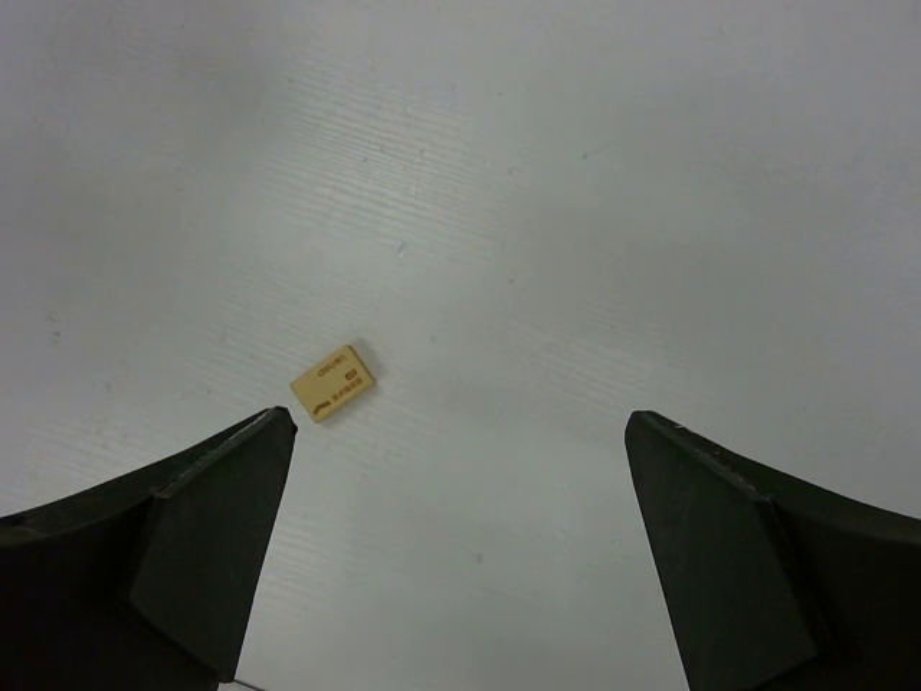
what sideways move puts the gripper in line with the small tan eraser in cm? 5.2 cm left.
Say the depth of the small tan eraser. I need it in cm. Approximately 25.4 cm.
